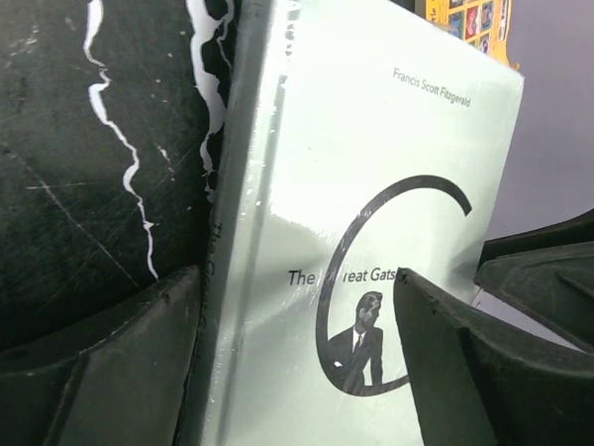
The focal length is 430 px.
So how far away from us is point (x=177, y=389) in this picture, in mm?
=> 124mm
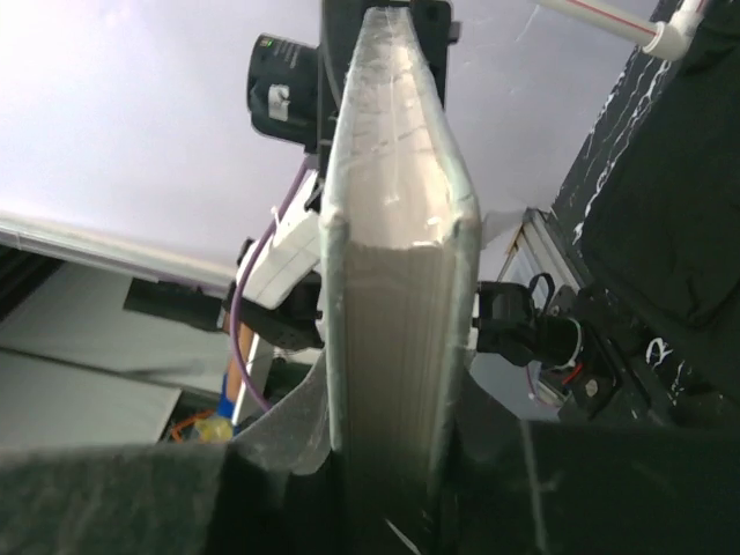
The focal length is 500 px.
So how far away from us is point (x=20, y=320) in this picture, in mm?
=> 3428mm
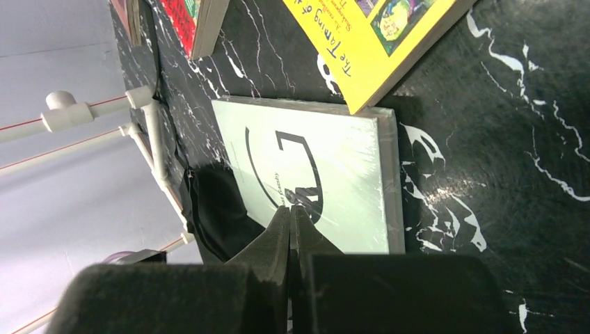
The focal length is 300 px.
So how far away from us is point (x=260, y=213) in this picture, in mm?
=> 342mm
